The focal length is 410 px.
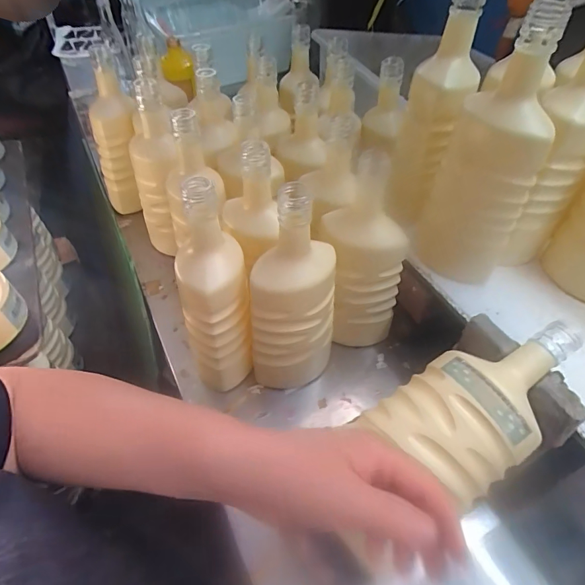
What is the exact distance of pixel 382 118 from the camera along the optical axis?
594mm

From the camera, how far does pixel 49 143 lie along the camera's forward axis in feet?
3.91

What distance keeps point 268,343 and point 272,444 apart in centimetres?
19.1

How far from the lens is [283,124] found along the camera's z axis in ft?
1.92

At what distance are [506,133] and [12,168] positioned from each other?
789 millimetres

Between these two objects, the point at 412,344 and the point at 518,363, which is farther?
the point at 412,344

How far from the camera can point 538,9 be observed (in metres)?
0.32

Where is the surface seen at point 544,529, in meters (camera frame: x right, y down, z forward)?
(0.240, 0.226, 0.398)

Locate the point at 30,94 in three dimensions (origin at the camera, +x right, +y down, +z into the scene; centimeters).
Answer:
(-72.6, -54.8, 114.3)

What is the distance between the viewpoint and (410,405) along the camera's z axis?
346 millimetres

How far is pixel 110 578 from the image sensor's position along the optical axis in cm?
26.6

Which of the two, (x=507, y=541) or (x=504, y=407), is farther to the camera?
(x=507, y=541)

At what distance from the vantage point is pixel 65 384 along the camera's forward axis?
33.0 cm

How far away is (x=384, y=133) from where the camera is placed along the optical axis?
596 mm

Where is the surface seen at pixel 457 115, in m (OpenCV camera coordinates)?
(0.165, -0.178, 0.413)

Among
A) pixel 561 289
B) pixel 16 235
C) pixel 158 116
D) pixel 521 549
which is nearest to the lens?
pixel 521 549

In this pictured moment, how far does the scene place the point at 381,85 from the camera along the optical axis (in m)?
0.56

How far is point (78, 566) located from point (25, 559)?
0.03m

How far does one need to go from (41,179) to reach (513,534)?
139.0 cm

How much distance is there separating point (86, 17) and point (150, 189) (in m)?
0.83

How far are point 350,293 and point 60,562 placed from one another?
34.4 centimetres

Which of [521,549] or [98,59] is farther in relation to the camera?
[98,59]

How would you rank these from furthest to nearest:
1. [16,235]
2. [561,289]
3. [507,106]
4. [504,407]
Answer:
[16,235] > [561,289] > [507,106] > [504,407]
